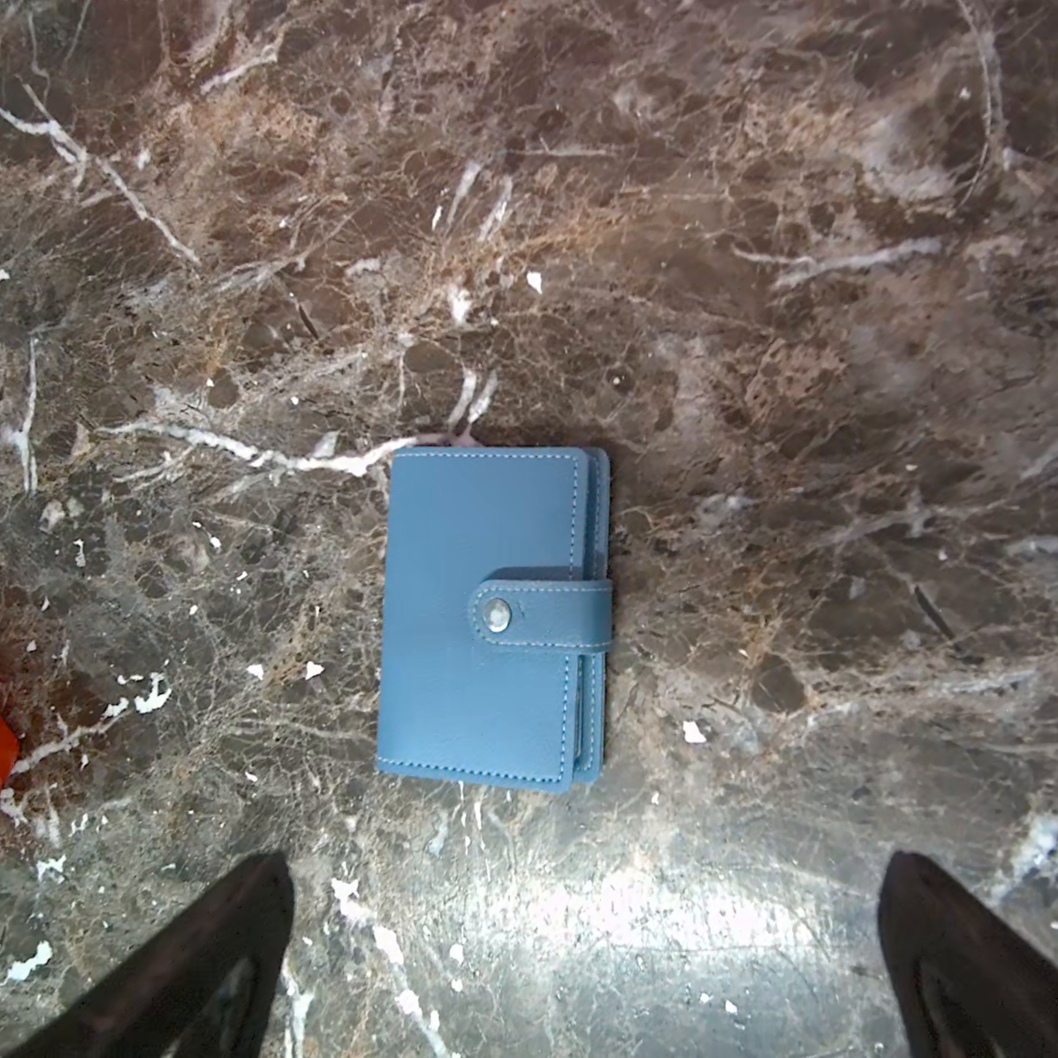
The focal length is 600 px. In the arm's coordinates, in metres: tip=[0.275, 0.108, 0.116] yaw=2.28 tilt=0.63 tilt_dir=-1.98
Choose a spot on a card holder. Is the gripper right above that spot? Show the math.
Card holder: pixel (486, 612)
Spot straight below the gripper: (673, 742)
Gap right in the picture ≈ -0.057 m
Gap up in the picture ≈ 0.040 m
Picture right, in the arm's axes = (cos(yaw), sin(yaw)) = (cos(2.28), sin(2.28)) = (-0.651, 0.759)
Picture up, in the arm's axes = (-sin(yaw), cos(yaw)) = (-0.759, -0.651)
Move = gap right * picture right + gap up * picture up = -0.057 * (-0.651, 0.759) + 0.040 * (-0.759, -0.651) = (0.007, -0.069) m
New position = tip + move = (0.275, 0.108) + (0.007, -0.069) = (0.282, 0.039) m
Length of the move = sqrt(0.007^2 + (-0.069)^2) = 0.069 m
Lined up (within 0.02 m)? 0.069 >= 0.02, so no
